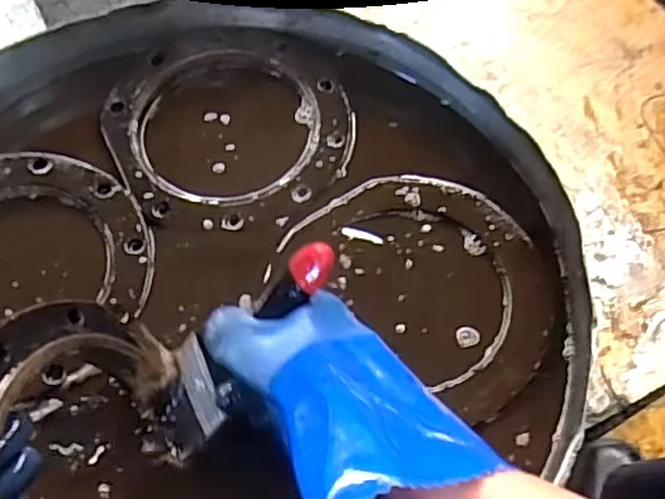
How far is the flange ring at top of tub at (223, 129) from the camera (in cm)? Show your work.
Edge pixels: (100, 125), (357, 125)
Physical size ≈ 23.4 cm
Size in the image = 357 - 100 = 257 px
Focal length ≈ 700 px
Depth = focal length · physical size / size in the image = 700 · 23.4 / 257 = 63.7 cm
